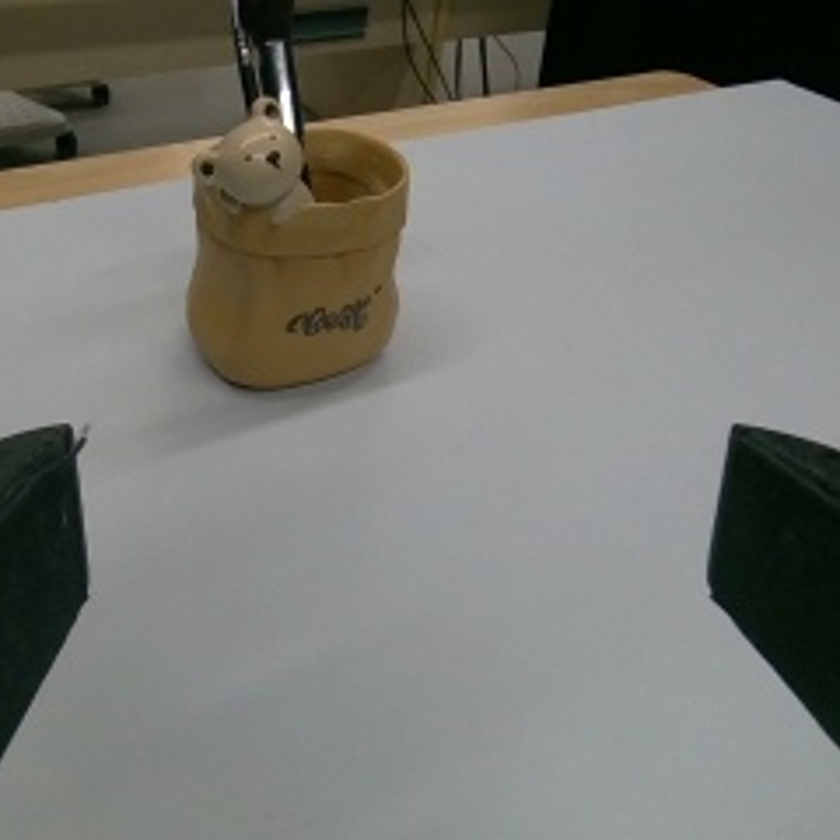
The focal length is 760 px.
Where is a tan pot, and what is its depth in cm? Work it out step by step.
Location: (295, 302)
Opposite edges: (201, 251), (393, 264)
Span in pixels = √((393 − 201)² + (264 − 251)²) = 192 px
Actual span ≈ 7.1 cm
Depth = focal length × actual span / span in pixels = 760 × 7.1 / 192 = 28.1 cm
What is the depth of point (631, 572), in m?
0.243
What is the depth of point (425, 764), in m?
0.193
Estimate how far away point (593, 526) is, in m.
0.256
